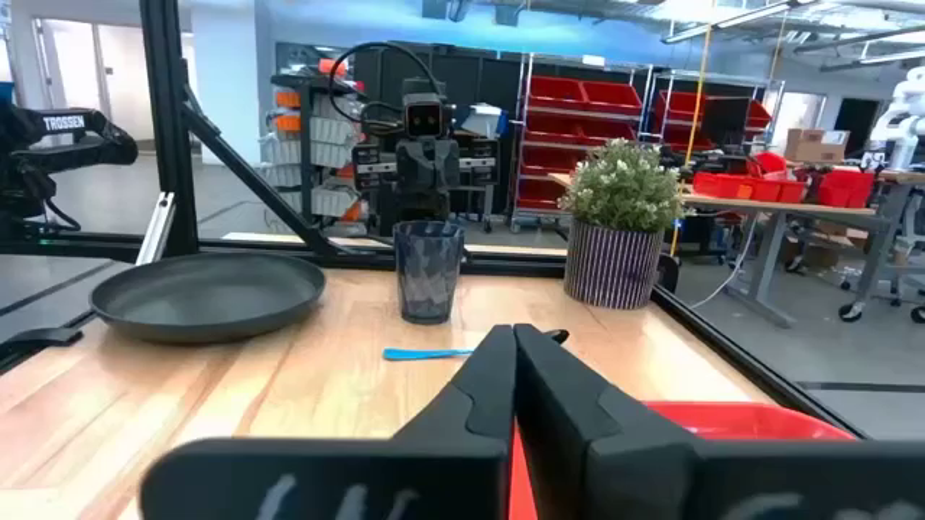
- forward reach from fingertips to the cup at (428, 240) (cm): 41.0
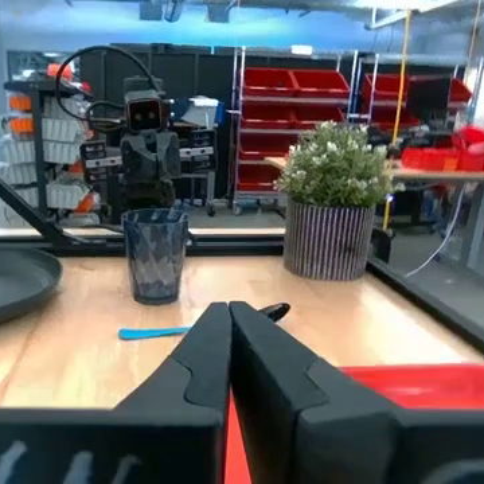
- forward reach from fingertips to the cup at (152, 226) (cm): 41.4
